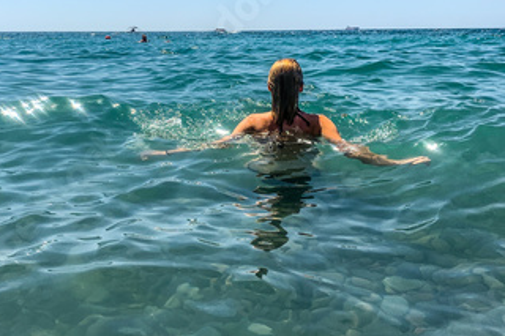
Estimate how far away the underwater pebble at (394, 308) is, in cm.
324.2
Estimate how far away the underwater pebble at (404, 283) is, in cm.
353.5
